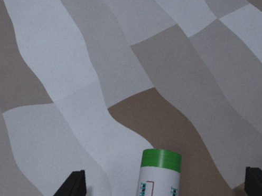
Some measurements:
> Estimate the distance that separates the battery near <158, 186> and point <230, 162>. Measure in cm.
Roughly 6.3 cm
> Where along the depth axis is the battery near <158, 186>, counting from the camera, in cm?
Roughly 16.0 cm
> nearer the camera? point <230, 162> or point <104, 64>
Point <230, 162>
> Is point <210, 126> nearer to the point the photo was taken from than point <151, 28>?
Yes
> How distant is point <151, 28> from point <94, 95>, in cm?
Roughly 8.0 cm
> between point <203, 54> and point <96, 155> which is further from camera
Point <203, 54>
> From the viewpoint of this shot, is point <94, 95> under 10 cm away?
No
